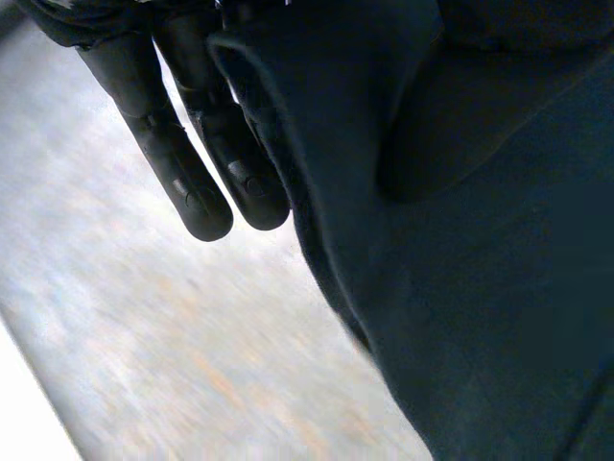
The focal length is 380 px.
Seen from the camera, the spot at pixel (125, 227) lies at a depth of 72.1 cm.
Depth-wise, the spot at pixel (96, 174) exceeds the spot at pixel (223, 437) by 26.5 cm.
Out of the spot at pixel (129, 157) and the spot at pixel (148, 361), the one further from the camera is the spot at pixel (129, 157).
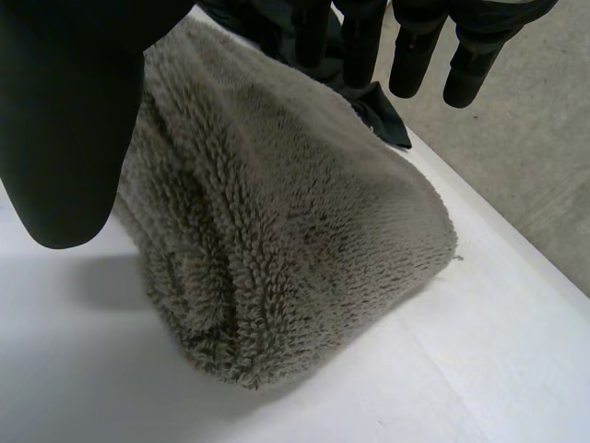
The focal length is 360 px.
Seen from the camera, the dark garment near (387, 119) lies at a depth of 55.2 cm.
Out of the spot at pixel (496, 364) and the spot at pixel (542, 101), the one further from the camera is the spot at pixel (542, 101).
